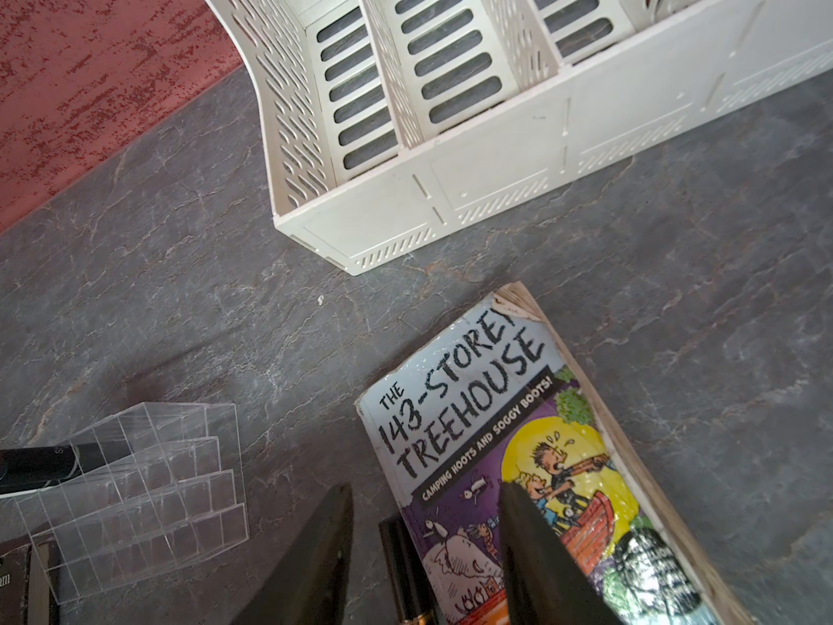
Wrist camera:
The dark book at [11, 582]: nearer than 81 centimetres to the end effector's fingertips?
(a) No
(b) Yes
(b)
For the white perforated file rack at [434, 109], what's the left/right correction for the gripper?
right by 0.9 centimetres
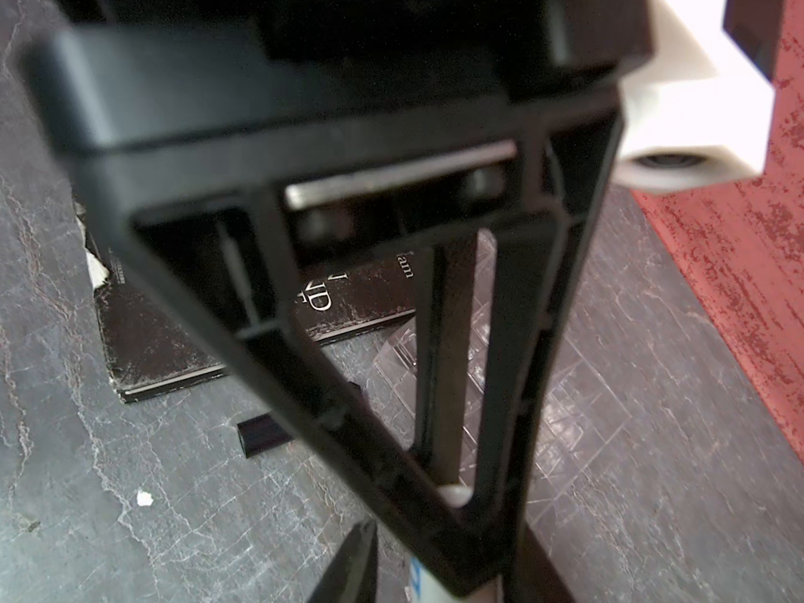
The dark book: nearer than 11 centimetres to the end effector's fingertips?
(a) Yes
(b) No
(b)
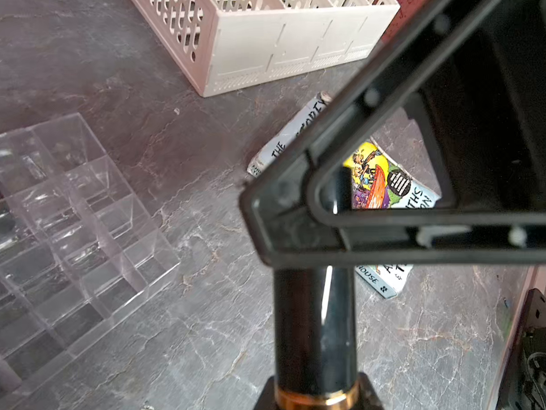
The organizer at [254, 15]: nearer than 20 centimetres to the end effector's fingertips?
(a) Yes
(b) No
(b)
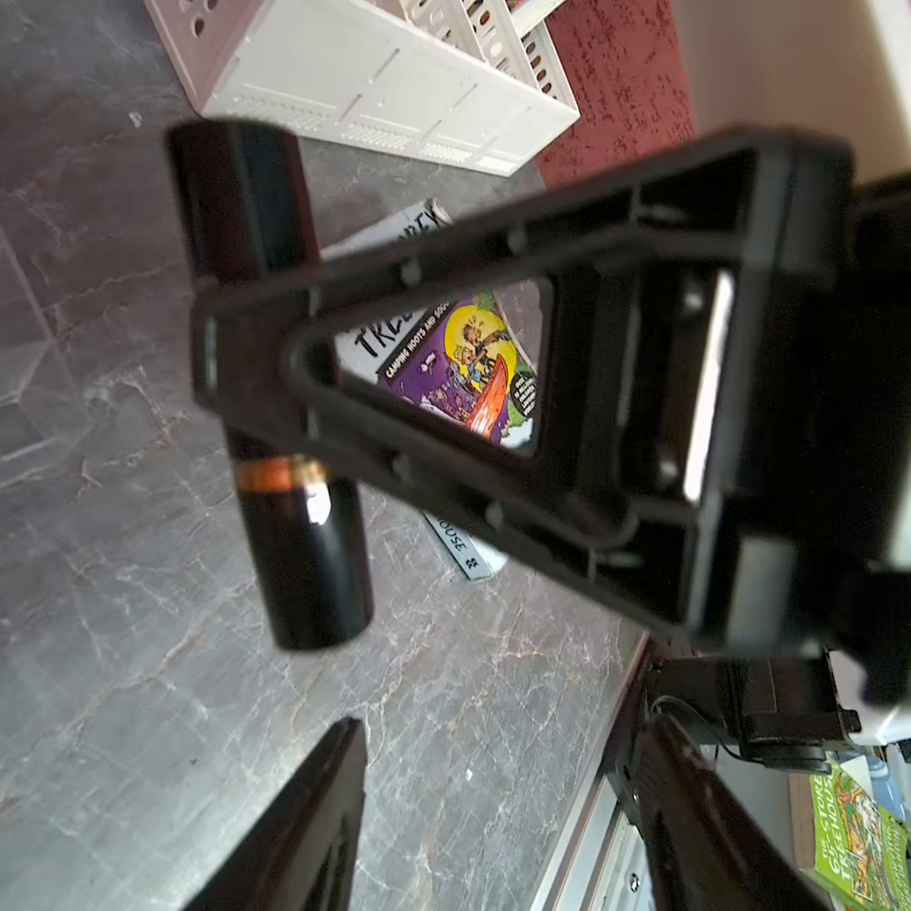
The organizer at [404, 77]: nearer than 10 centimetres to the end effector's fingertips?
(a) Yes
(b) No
(b)
